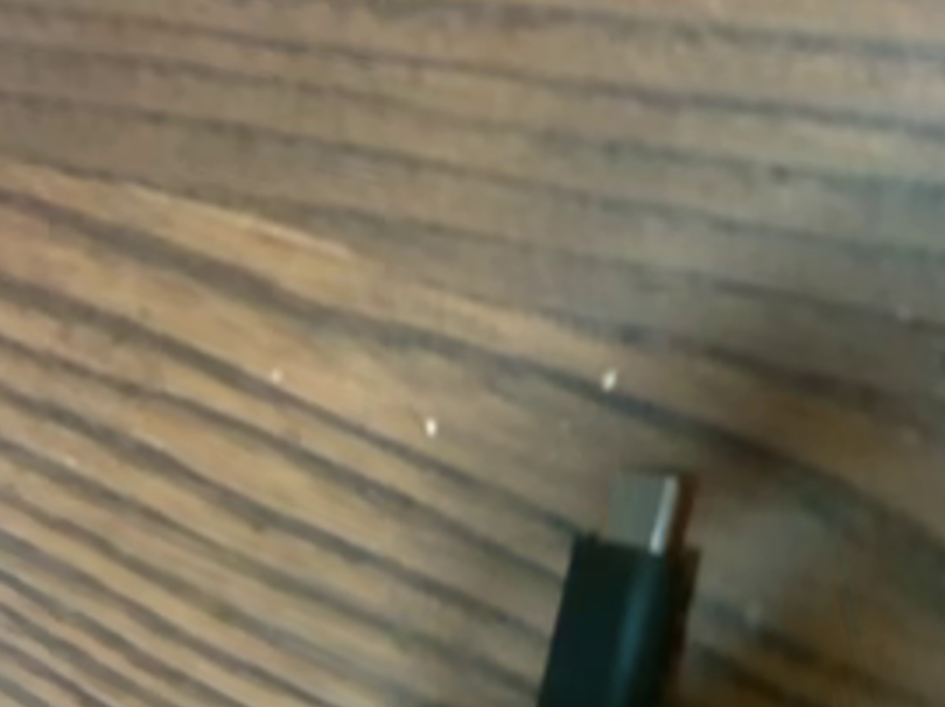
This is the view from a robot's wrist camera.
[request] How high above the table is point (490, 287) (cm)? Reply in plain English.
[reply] It's 0.0 cm up.
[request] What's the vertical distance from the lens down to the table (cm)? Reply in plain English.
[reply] The camera is at 11.0 cm.
